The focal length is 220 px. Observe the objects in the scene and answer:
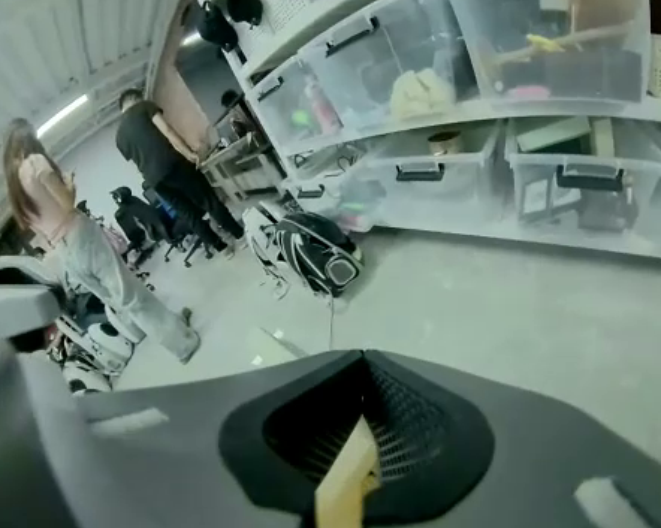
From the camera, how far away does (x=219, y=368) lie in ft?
3.681

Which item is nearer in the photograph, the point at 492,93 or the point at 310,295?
the point at 492,93

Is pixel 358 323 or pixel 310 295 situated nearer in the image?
pixel 358 323

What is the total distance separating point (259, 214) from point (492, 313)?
3.779ft

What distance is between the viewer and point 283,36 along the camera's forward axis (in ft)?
1.862

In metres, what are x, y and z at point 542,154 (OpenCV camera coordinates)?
(0.487, -0.248, 0.348)

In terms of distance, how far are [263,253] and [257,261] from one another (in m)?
0.454

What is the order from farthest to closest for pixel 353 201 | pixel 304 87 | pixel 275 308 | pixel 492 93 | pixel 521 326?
pixel 275 308
pixel 353 201
pixel 304 87
pixel 521 326
pixel 492 93

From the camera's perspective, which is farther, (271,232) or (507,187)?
(271,232)

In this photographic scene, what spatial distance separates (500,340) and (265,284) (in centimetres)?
125.8

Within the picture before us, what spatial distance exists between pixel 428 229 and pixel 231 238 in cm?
182.2

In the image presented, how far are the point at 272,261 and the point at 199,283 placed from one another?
113.6cm

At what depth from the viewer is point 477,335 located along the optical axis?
633 millimetres

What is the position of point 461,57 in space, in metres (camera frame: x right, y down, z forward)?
(0.284, -0.469, 0.333)

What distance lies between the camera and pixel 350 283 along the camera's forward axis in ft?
3.526

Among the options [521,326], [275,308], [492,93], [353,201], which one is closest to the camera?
[492,93]

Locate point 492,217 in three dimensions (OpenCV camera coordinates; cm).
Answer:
(57.7, -15.8, 66.7)

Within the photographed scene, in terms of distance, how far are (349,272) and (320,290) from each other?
0.163 m

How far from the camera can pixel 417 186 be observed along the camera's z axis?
2.541 feet

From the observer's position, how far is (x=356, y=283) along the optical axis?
41.56 inches

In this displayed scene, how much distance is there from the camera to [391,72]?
1.453 ft

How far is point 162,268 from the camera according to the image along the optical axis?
2931mm

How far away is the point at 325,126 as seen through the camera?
0.756 meters
